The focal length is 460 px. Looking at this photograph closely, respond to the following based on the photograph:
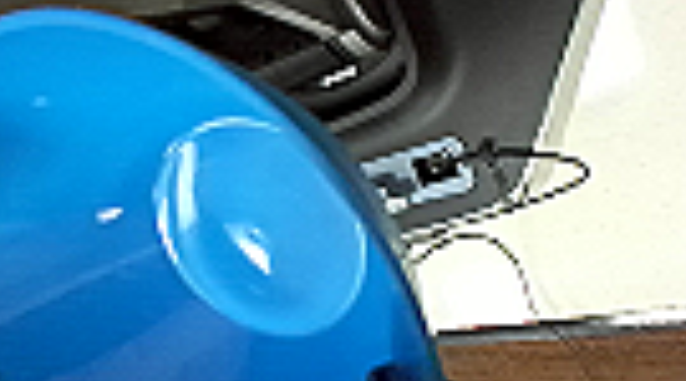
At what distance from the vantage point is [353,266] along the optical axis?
177 mm

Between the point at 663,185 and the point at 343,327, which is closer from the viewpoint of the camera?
the point at 343,327

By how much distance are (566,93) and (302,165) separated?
1.087 feet

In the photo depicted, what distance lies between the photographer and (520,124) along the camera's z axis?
0.384m

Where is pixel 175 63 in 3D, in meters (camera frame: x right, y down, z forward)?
(-0.055, -0.042, 0.148)

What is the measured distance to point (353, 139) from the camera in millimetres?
448

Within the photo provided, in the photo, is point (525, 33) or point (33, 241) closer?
point (33, 241)

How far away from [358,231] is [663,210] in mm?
664

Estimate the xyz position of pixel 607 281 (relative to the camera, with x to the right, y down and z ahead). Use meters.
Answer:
(0.419, 0.146, 0.740)

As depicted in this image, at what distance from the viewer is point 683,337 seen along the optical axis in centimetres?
73.3

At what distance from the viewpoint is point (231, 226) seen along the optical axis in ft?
0.639

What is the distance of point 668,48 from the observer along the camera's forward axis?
1.929ft

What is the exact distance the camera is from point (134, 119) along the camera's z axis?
17.4cm

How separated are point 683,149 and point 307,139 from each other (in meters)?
0.701

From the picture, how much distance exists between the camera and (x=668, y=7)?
0.572m

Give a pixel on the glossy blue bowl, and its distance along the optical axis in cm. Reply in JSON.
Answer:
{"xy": [165, 236], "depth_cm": 20.4}

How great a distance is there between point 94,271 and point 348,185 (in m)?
0.147
